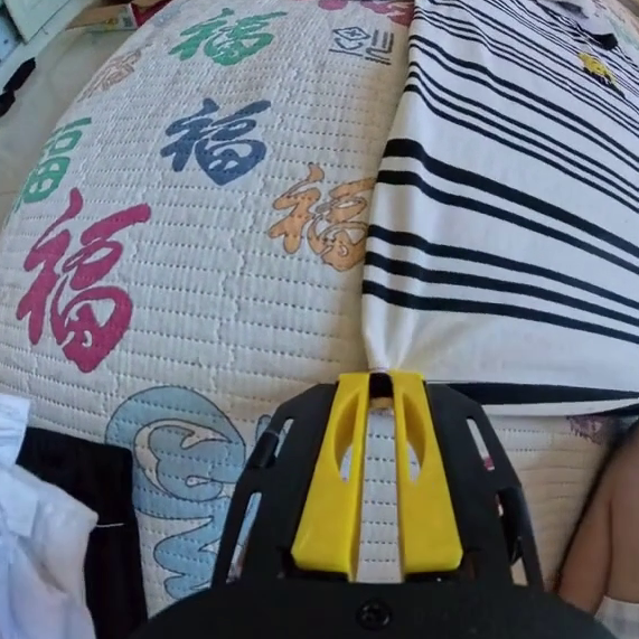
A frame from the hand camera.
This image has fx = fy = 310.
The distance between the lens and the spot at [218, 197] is 19.2cm.
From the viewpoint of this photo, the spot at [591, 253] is 19.1cm away.
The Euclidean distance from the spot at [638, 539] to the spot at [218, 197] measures 36.6cm.
